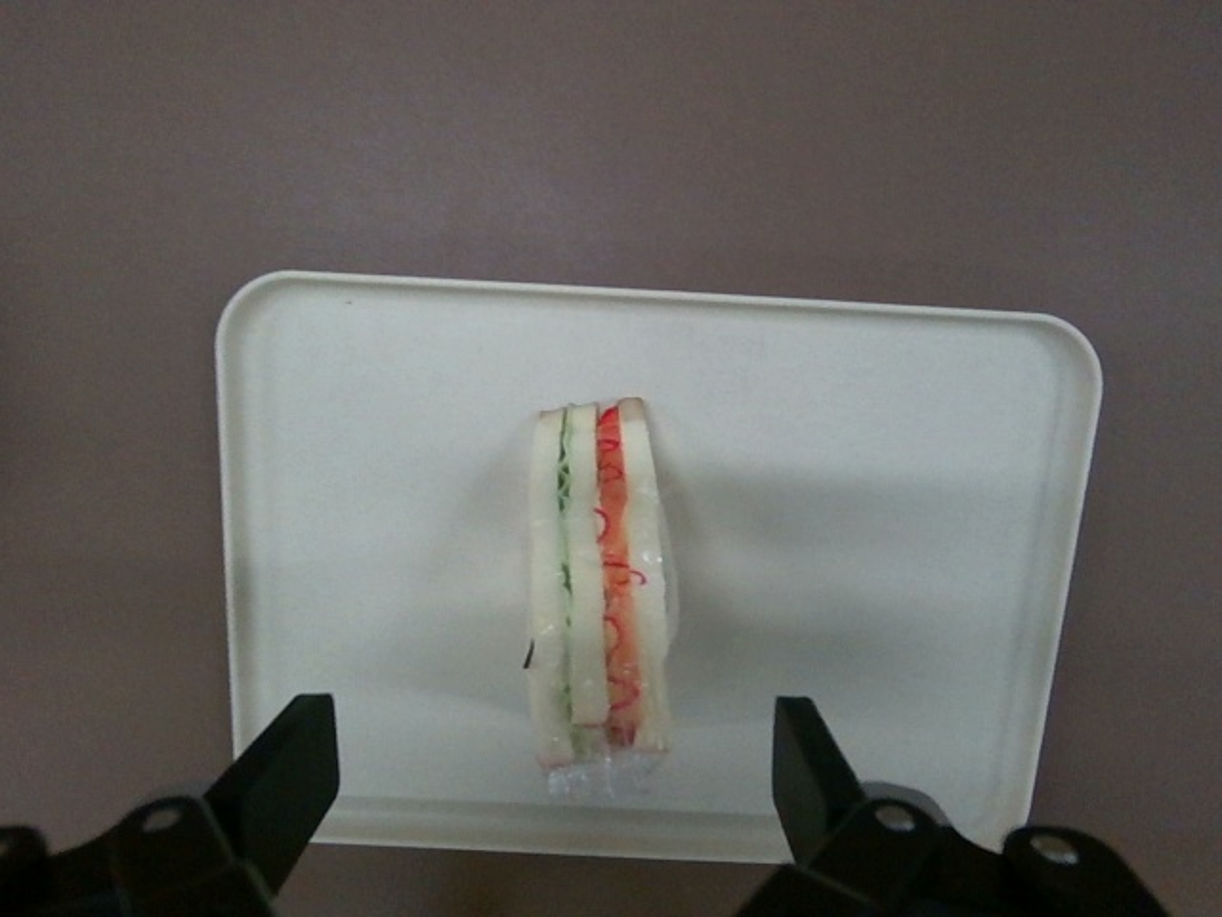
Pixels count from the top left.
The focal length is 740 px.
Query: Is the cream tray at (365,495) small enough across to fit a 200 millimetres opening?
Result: No.
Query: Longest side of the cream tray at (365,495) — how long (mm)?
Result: 385 millimetres.
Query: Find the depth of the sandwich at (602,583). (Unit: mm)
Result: 274 millimetres.
